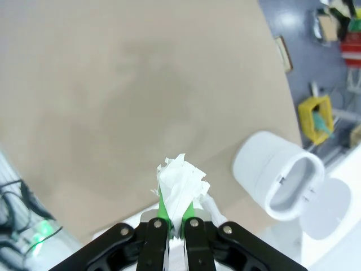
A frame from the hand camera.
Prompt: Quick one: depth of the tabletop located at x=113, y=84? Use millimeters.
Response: ~327 millimeters.

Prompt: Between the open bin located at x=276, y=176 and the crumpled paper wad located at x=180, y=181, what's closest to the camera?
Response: The crumpled paper wad.

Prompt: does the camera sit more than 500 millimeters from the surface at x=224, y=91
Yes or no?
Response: No.

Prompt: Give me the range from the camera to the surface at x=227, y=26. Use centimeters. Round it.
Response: ~33 centimeters.

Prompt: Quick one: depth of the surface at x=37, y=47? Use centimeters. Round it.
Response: ~27 centimeters.

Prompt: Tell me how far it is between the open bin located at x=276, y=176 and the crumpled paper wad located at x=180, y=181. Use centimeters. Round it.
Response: ~23 centimeters.

